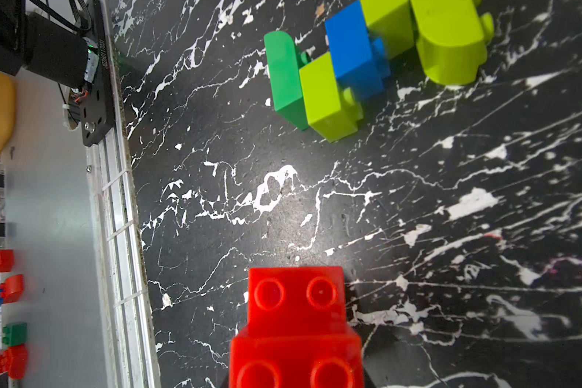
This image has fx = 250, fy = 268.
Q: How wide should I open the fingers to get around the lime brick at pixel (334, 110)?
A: 2.4cm
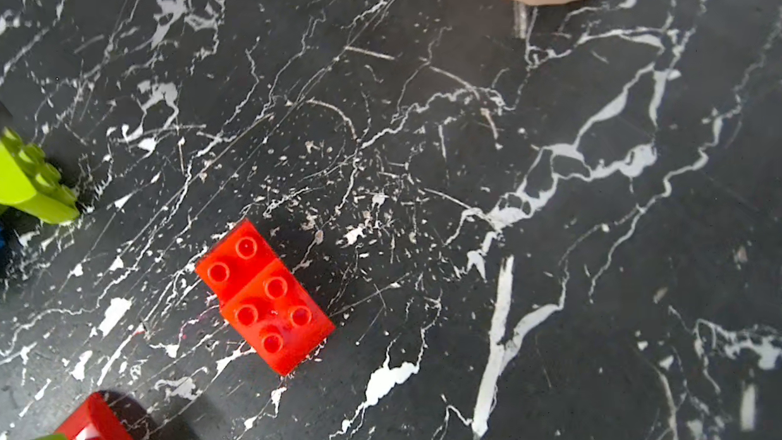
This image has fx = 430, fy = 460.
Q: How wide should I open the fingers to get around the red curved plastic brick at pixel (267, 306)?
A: 3.1cm
